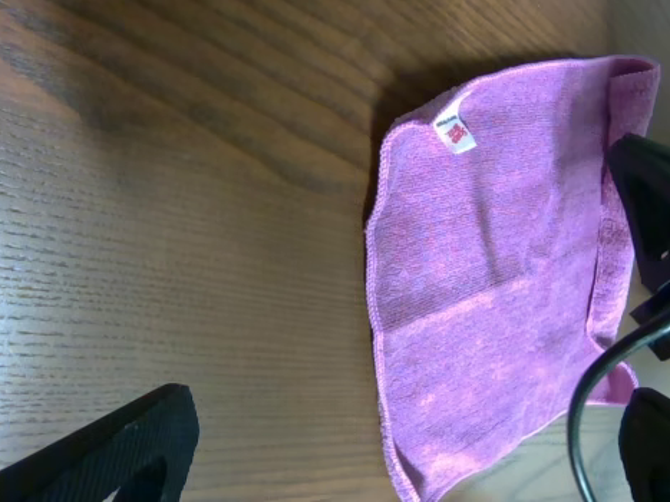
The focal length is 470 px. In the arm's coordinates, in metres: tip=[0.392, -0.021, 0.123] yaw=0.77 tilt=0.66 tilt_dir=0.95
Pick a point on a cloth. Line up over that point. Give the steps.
Cloth: pixel (501, 248)
Going straight down, the gripper lands at: (210, 237)
Gap right in the image ≈ 0.173 m
Gap up in the image ≈ -0.040 m
Image right, in the arm's axes = (cos(yaw), sin(yaw)) = (cos(0.77), sin(0.77)) = (0.718, 0.696)
Image up, in the arm's axes = (-sin(yaw), cos(yaw)) = (-0.696, 0.718)
Move = gap right × image right + gap up × image up = 0.173 × (0.718, 0.696) + (-0.040) × (-0.696, 0.718) = (0.152, 0.092) m
Goal = tip + move = (0.392, -0.021) + (0.152, 0.092) = (0.544, 0.071) m
Length of the move = √(0.152² + 0.092²) = 0.178 m
Already lined up (within 0.02 m)? 0.178 ≥ 0.02, so no
